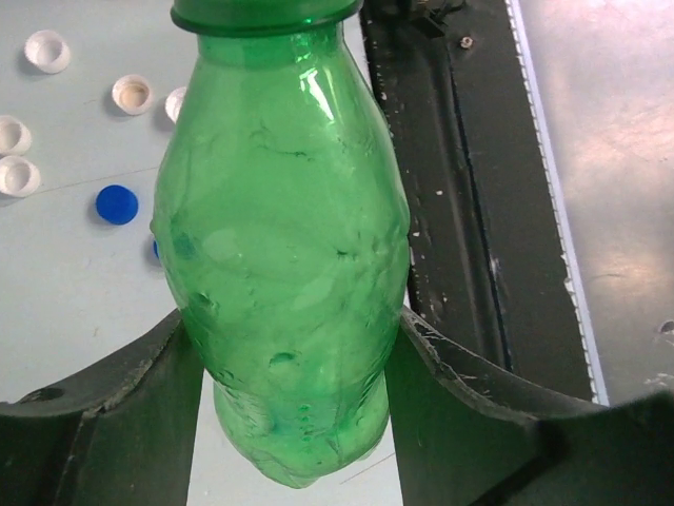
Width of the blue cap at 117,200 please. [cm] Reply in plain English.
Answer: About 3.3cm.
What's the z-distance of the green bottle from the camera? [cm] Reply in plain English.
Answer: I'd say 8.1cm.
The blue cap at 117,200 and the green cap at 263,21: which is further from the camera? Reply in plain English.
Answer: That's the blue cap.
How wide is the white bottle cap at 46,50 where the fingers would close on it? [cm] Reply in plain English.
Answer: Approximately 3.6cm.
